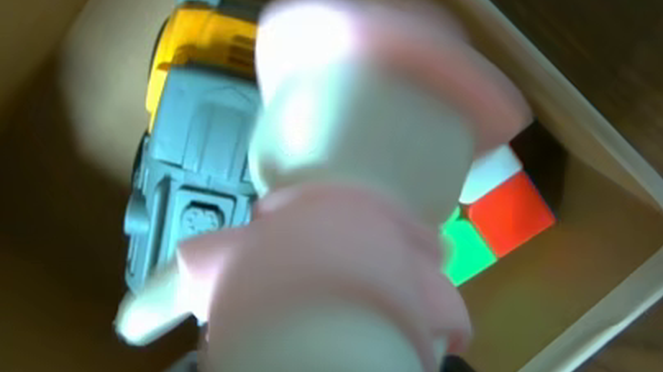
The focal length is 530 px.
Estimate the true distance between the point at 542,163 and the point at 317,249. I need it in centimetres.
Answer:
The distance is about 15.9 cm.
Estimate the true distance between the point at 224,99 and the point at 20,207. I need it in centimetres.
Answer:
The distance is about 13.6 cm.
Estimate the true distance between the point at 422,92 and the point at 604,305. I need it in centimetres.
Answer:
The distance is about 8.4 cm.
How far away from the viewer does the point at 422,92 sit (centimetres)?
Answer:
12.3 cm.
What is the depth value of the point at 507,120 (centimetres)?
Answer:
Roughly 13.5 cm from the viewpoint.
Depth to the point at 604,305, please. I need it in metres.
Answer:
It's roughly 0.151 m from the lens.
